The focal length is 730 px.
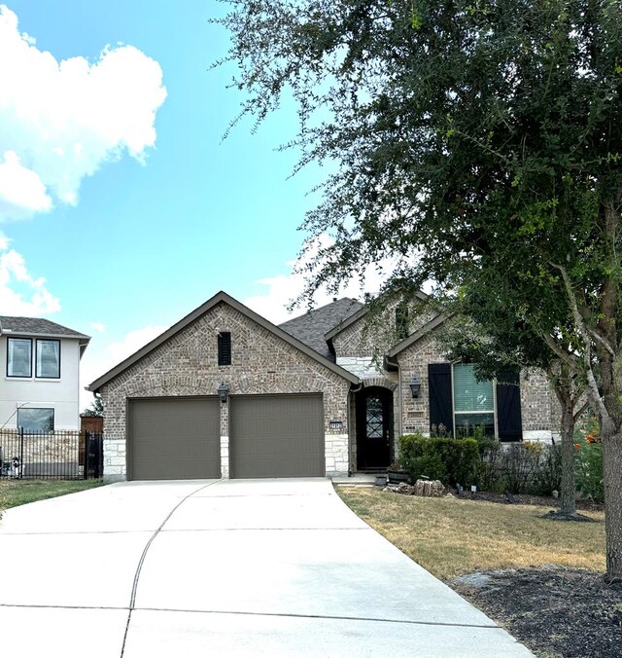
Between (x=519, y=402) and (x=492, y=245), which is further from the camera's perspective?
(x=519, y=402)

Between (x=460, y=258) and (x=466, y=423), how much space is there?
12.4m

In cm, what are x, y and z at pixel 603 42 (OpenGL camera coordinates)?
(247, 242, -616)

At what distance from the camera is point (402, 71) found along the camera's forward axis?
22.9 feet

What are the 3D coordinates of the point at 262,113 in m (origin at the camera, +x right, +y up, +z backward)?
(-0.50, 2.26, -7.64)

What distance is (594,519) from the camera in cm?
1413

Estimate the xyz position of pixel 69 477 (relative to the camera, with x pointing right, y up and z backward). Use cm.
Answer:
(-755, -464, -2281)

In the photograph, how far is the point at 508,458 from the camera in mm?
18531

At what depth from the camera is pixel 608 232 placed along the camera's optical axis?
6.88 m

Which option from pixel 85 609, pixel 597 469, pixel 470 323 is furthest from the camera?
pixel 597 469

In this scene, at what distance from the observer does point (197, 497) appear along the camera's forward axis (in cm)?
1459

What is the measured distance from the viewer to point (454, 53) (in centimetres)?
639

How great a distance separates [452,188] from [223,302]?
13843 mm

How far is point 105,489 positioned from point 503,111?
14.1 metres

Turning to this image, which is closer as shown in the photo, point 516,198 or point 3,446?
point 516,198

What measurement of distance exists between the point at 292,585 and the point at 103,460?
51.4 feet

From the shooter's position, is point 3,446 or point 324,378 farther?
point 3,446

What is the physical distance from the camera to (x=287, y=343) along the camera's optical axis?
2012 cm

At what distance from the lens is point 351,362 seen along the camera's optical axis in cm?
2239

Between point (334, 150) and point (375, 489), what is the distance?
425 inches

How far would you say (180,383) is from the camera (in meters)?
20.2

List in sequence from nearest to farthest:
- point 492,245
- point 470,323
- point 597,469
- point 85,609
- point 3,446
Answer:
point 85,609 < point 492,245 < point 470,323 < point 597,469 < point 3,446

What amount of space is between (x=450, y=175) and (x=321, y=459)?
13998 millimetres
